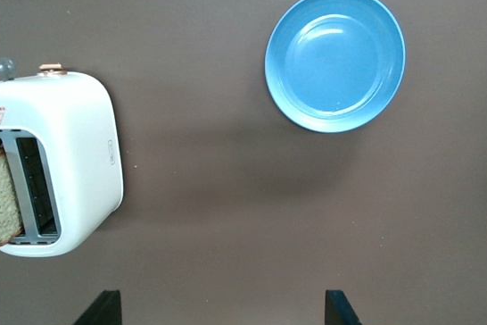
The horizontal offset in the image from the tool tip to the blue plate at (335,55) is 14.0 cm to the right.
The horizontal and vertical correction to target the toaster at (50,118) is 21.3 cm to the left and 9.7 cm up.
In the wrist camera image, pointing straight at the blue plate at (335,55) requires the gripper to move up.
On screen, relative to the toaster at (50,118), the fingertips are lower.
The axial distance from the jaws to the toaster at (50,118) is 23.3 cm.
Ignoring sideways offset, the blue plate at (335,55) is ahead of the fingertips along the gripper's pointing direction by 35.9 cm.
